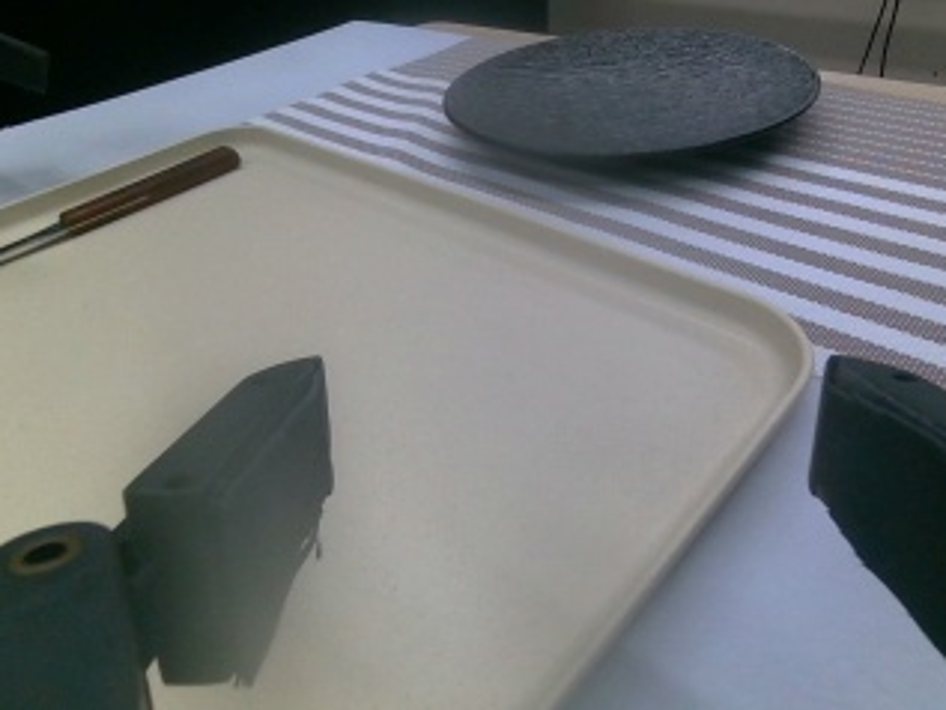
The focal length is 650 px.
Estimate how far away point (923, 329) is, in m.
0.21
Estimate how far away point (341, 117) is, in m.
0.43
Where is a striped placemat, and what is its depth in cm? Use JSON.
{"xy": [887, 216], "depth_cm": 26.9}
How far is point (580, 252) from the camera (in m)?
0.26
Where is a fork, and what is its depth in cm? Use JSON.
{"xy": [216, 162], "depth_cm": 36.7}
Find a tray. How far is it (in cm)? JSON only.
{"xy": [562, 386], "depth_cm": 20.6}
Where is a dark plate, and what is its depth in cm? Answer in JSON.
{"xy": [634, 90], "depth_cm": 39.5}
